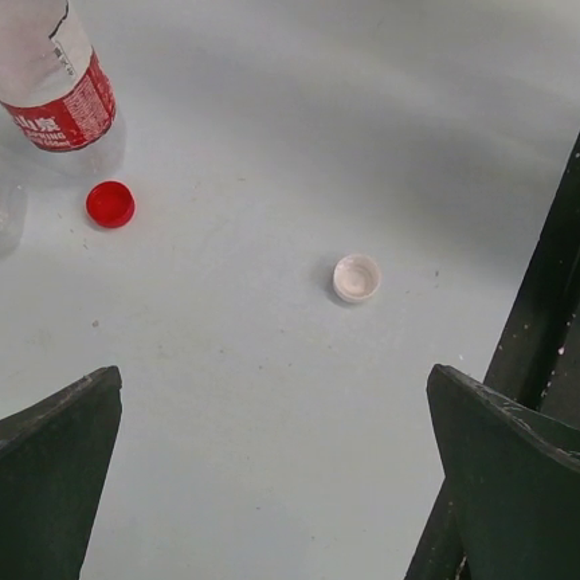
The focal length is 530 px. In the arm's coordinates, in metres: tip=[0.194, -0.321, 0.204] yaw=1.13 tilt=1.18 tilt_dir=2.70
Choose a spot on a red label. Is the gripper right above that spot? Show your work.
Red label: at (75, 120)
Spot straight below the gripper: (277, 432)
Offset right in the picture ≈ -0.119 m
Offset up in the picture ≈ 0.176 m
Picture right, in the arm's axes = (cos(yaw), sin(yaw)) = (cos(1.13), sin(1.13)) = (0.427, 0.904)
Picture up, in the arm's axes = (-sin(yaw), cos(yaw)) = (-0.904, 0.427)
Move = offset right * picture right + offset up * picture up = -0.119 * (0.427, 0.904) + 0.176 * (-0.904, 0.427) = (-0.210, -0.032) m
Target = tip + move = (0.194, -0.321) + (-0.210, -0.032) = (-0.016, -0.353) m
Length of the move = sqrt((-0.210)^2 + (-0.032)^2) = 0.212 m
Lined up (within 0.02 m)? 0.212 >= 0.02, so no
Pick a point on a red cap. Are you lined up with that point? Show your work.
Red cap: at (110, 204)
Spot straight below the gripper: (277, 432)
Offset right in the picture ≈ -0.115 m
Offset up in the picture ≈ 0.154 m
Picture right, in the arm's axes = (cos(yaw), sin(yaw)) = (cos(1.13), sin(1.13)) = (0.427, 0.904)
Picture up, in the arm's axes = (-sin(yaw), cos(yaw)) = (-0.904, 0.427)
Move = offset right * picture right + offset up * picture up = -0.115 * (0.427, 0.904) + 0.154 * (-0.904, 0.427) = (-0.188, -0.038) m
Target = tip + move = (0.194, -0.321) + (-0.188, -0.038) = (0.006, -0.359) m
Length of the move = sqrt((-0.188)^2 + (-0.038)^2) = 0.192 m
Lined up (within 0.02 m)? 0.192 >= 0.02, so no
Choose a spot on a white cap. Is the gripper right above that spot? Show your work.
White cap: at (355, 274)
Spot straight below the gripper: (277, 432)
Offset right in the picture ≈ 0.054 m
Offset up in the picture ≈ 0.104 m
Picture right, in the arm's axes = (cos(yaw), sin(yaw)) = (cos(1.13), sin(1.13)) = (0.427, 0.904)
Picture up, in the arm's axes = (-sin(yaw), cos(yaw)) = (-0.904, 0.427)
Move = offset right * picture right + offset up * picture up = 0.054 * (0.427, 0.904) + 0.104 * (-0.904, 0.427) = (-0.071, 0.093) m
Target = tip + move = (0.194, -0.321) + (-0.071, 0.093) = (0.123, -0.228) m
Length of the move = sqrt((-0.071)^2 + 0.093^2) = 0.117 m
Lined up (within 0.02 m)? 0.117 >= 0.02, so no
